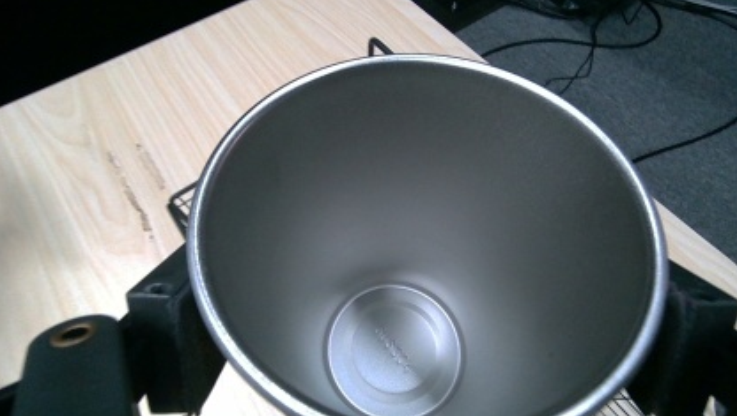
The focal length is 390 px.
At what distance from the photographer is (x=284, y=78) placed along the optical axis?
368mm

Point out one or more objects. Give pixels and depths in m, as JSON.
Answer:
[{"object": "cup", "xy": [427, 252], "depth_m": 0.124}]

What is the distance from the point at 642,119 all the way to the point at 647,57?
0.285 meters

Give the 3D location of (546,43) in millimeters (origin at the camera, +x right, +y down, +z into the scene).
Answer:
(620, -574, 1332)

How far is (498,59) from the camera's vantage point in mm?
1303

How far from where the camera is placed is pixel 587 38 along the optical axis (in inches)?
52.73

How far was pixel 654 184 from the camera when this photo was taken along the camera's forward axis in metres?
1.070

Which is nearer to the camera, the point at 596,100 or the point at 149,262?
the point at 149,262

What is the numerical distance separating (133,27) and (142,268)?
1.222 ft

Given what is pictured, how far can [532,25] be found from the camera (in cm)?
137.2

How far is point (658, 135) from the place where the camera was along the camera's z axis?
114.6 cm

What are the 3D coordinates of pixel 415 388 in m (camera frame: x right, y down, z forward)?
(0.014, 0.052, 0.111)

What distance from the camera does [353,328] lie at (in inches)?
4.97

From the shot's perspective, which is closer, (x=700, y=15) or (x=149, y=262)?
(x=149, y=262)

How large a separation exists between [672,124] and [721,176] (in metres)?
0.198

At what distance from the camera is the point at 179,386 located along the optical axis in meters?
0.069

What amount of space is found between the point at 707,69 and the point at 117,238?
5.588 feet

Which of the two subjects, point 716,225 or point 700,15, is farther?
point 700,15
